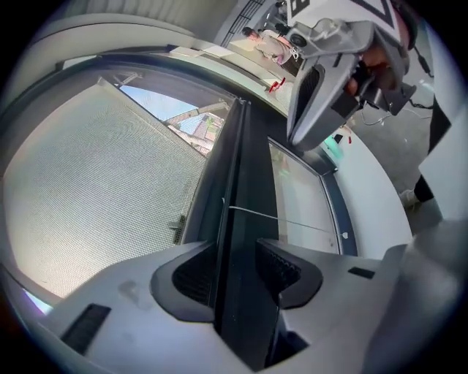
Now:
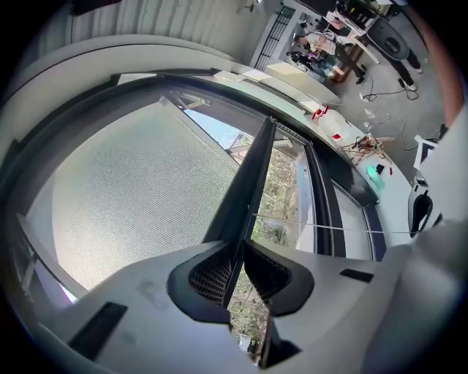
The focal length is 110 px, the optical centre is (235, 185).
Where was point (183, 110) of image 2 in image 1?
[119, 88]
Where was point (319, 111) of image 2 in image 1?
[276, 83]
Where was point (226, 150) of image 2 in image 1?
[166, 125]
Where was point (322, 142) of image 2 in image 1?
[265, 102]
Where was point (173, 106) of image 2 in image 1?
[110, 85]
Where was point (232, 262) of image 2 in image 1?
on the gripper
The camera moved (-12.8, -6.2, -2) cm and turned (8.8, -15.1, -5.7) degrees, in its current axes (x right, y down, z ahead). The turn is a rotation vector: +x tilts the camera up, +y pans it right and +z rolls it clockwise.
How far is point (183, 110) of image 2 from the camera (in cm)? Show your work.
Same point in image 1: (119, 88)
Lens distortion: too large to triangulate
Depth ≈ 46.4 cm
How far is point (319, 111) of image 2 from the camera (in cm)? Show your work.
Same point in image 1: (276, 83)
Lens distortion: too large to triangulate
Depth ≈ 79.3 cm
